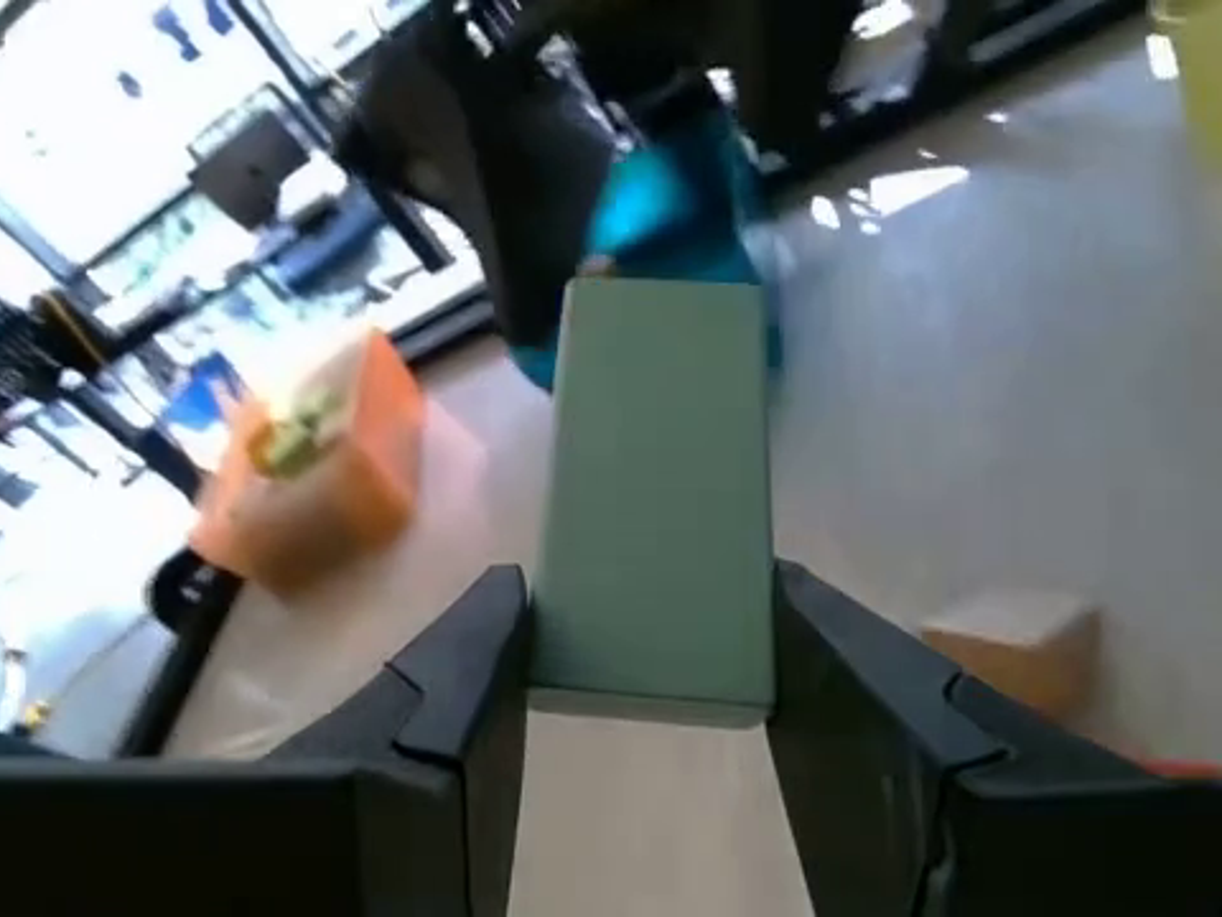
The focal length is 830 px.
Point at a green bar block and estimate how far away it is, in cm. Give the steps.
Position in the image: (655, 548)
Edge pixels: (550, 497), (769, 503)
Size in pixels = sqrt((769 - 550)^2 + (503 - 497)^2) = 219 px
Actual size ≈ 2.6 cm
Depth = focal length * actual size / size in pixels = 830 * 2.6 / 219 = 9.9 cm
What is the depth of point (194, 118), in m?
3.044
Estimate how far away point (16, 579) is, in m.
3.736
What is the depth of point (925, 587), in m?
0.267
